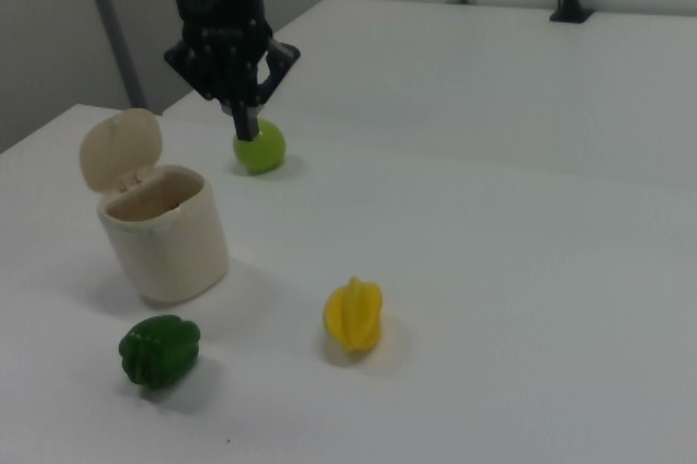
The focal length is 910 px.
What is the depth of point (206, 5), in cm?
78.4
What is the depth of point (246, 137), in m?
0.884
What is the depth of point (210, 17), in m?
0.789
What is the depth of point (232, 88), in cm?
87.4
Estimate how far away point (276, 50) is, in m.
0.829
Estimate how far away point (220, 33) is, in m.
0.826
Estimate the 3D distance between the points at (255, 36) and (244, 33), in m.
0.010
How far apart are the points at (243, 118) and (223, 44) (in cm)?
7.6
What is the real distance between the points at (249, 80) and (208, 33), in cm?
5.6
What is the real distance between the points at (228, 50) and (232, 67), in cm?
1.8
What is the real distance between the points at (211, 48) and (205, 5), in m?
0.053
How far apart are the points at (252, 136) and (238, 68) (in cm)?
7.8
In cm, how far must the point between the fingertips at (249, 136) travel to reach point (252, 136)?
1.0
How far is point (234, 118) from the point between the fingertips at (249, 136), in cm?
2.8
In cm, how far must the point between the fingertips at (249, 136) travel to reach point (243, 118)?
2.8
